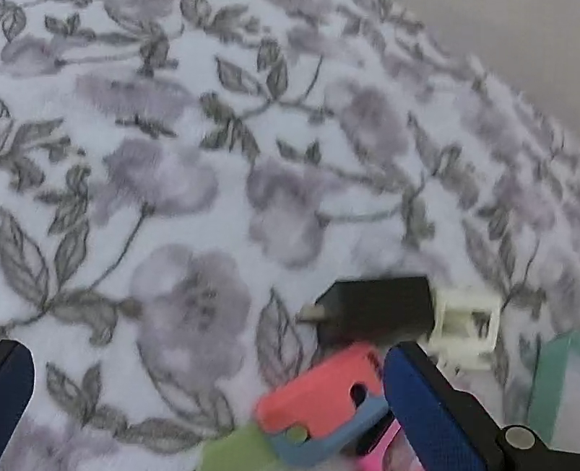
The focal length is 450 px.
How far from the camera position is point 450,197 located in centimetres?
31.0

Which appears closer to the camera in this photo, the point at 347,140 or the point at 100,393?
the point at 100,393

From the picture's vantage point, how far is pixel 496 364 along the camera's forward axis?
26.4 centimetres

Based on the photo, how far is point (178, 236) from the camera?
0.235 meters

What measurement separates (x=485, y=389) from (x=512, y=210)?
14.6 cm

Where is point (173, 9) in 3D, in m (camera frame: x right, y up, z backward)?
(-0.088, 0.183, -0.317)

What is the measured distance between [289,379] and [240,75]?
207mm

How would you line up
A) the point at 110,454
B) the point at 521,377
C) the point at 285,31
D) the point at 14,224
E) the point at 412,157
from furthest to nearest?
the point at 285,31 > the point at 412,157 > the point at 521,377 > the point at 14,224 > the point at 110,454

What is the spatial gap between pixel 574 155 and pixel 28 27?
20.89 inches

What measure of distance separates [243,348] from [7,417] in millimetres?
143

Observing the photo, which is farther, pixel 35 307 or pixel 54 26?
pixel 54 26

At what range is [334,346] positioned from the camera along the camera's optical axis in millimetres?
229

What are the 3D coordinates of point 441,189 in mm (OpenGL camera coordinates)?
(112, 32, -311)

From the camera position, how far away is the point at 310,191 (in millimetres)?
272

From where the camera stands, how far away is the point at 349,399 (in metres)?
0.205

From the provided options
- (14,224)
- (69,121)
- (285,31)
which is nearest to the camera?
(14,224)

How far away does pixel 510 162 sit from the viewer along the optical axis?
0.355 metres

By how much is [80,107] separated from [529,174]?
36.6cm

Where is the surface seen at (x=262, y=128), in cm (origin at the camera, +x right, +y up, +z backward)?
(-1.7, 6.9, -28.3)

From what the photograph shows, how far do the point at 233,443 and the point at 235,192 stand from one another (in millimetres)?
139

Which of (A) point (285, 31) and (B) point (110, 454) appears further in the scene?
(A) point (285, 31)

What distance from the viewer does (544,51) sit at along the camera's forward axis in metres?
0.401

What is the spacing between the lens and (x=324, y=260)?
257 mm
